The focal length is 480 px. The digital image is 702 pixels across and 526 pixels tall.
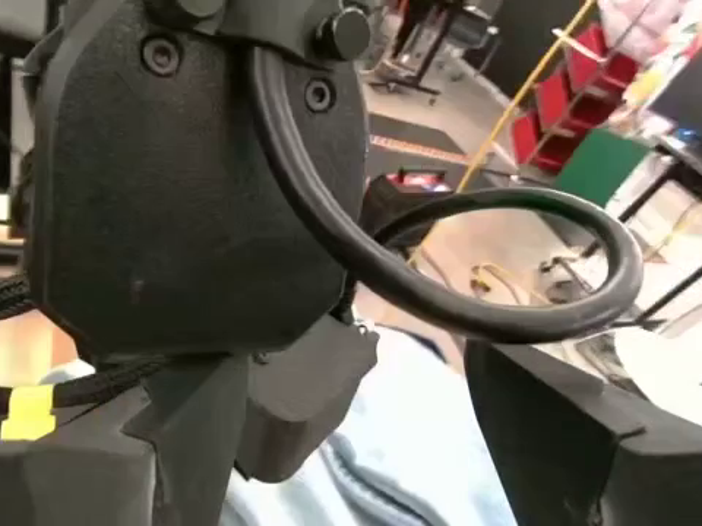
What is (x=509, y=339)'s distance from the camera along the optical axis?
3.19 inches

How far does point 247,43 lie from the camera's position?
8.0cm

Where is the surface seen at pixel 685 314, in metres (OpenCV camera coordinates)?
(1.911, 0.299, 2.855)

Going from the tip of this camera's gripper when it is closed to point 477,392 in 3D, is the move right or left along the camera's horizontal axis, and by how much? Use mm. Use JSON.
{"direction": "right", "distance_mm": 25}

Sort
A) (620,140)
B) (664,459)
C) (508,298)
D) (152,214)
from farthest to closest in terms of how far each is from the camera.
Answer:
(620,140)
(508,298)
(152,214)
(664,459)

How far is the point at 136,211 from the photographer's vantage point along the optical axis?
0.252ft

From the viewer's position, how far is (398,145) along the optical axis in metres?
3.462

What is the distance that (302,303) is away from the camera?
0.099 m

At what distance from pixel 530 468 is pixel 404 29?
4.824 meters

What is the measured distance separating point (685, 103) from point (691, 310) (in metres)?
1.171

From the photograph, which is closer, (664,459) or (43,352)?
(664,459)

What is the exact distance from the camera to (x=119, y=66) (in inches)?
2.79

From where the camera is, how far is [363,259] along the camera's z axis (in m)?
0.078

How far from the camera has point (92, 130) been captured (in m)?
0.071

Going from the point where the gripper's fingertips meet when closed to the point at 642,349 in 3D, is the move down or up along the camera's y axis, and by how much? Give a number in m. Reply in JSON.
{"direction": "down", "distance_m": 0.234}

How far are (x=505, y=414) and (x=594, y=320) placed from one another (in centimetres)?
2.3

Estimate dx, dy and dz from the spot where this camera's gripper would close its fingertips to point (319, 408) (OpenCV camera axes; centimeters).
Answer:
(-1.2, 3.1, 5.1)

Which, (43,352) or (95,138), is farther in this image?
(43,352)

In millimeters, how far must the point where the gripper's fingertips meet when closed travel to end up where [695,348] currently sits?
1566

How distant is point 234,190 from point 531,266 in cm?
322.2

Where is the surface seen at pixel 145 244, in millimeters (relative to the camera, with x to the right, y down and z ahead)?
(-36, -3, 79)

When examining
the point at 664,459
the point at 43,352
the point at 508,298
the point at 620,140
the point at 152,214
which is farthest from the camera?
the point at 620,140

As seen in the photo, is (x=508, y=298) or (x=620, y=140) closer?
(x=508, y=298)

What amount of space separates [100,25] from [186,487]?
7.3 centimetres

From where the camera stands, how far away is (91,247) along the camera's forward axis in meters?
0.074

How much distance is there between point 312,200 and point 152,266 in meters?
0.030

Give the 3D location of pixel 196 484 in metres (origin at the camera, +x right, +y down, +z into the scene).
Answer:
(-0.025, 0.036, 0.075)
